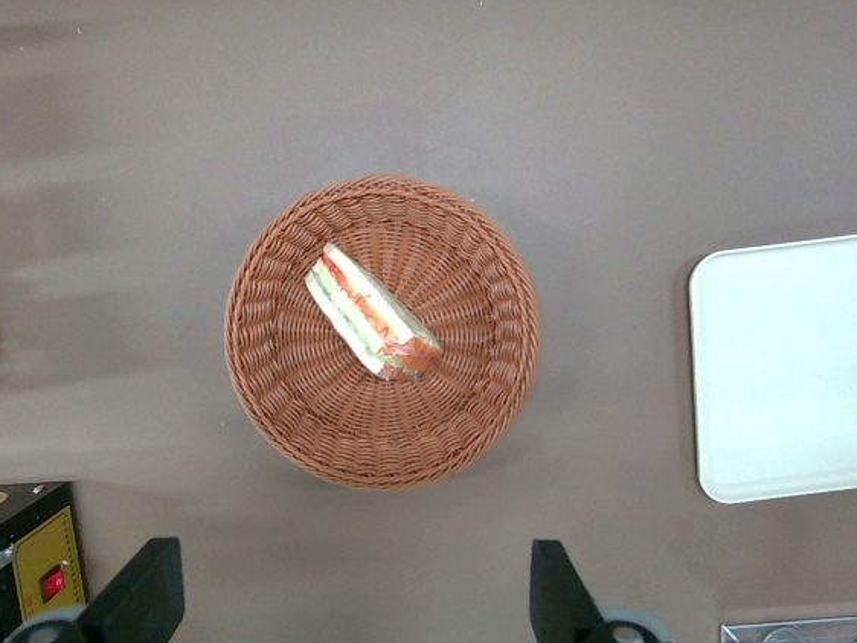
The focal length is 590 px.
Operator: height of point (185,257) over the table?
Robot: It's 0.0cm up.
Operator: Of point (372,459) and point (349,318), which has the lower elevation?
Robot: It's point (372,459).
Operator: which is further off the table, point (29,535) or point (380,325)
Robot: Point (380,325) is higher.
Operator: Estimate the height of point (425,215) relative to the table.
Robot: Its height is 3.5cm.
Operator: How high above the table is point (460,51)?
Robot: It's 0.0cm up.
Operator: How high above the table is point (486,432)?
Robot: It's 5.1cm up.
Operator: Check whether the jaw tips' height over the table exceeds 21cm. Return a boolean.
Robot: true
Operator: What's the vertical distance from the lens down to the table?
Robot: It's 60.0cm up.
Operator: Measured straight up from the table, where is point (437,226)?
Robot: Its height is 2.6cm.
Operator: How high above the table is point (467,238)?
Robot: Its height is 3.8cm.
